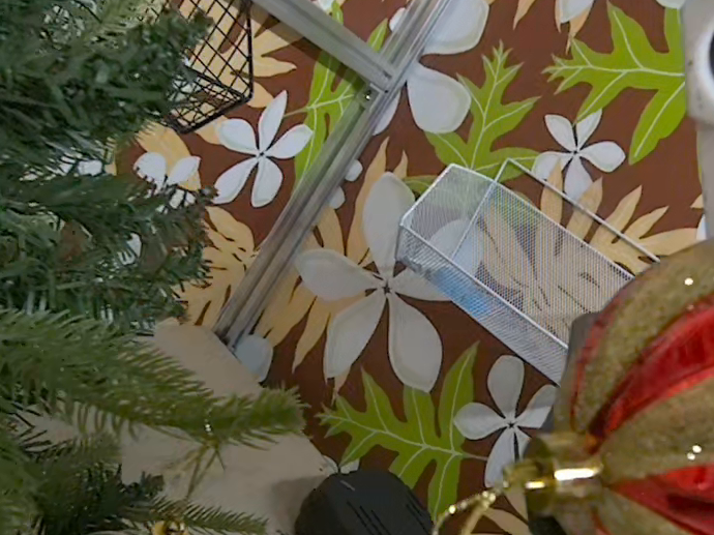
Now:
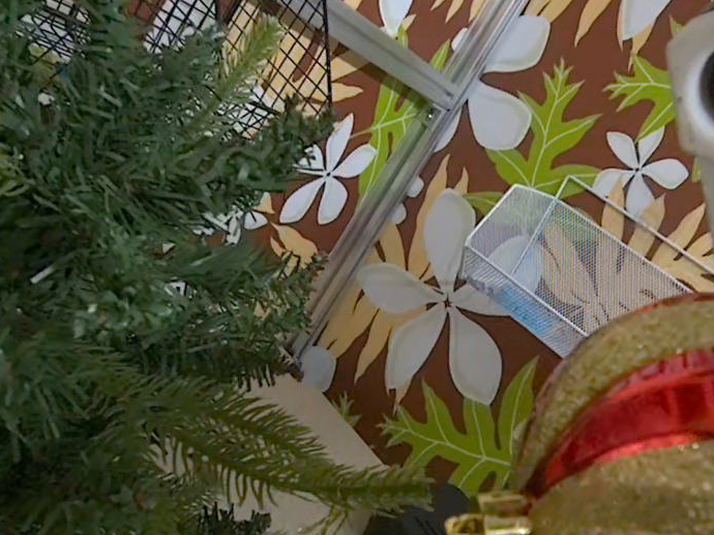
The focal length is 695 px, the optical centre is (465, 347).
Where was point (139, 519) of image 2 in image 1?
out of view
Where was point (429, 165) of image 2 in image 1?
[368, 147]
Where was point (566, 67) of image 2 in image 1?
[505, 49]
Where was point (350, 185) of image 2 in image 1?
[285, 167]
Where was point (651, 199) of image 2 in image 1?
[589, 182]
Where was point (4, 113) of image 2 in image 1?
out of view
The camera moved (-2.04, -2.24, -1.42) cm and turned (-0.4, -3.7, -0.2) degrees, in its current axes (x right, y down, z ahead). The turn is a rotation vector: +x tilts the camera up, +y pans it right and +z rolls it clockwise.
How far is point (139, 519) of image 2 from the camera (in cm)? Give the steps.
Same point in image 1: out of view, so can't triangulate
Depth ≈ 18.3 cm
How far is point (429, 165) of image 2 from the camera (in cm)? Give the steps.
Same point in image 1: (368, 147)
Lens distortion: small, but non-square pixels can throw off triangulation
Depth ≈ 92.9 cm
